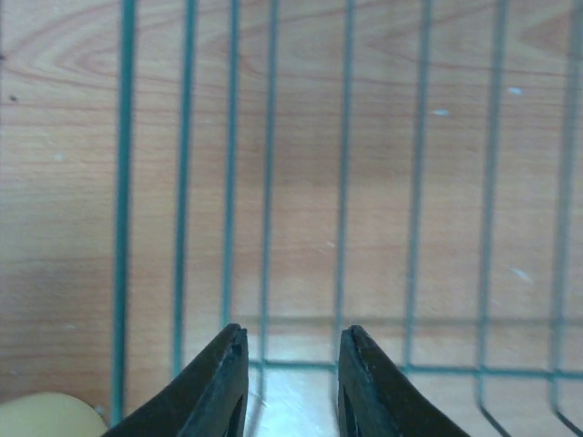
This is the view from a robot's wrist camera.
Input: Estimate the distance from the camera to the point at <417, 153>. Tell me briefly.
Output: Looks like 16.3cm.
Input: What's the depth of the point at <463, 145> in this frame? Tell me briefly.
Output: Close to 16.3cm.
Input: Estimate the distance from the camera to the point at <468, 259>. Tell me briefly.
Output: It's roughly 16.5cm from the lens.
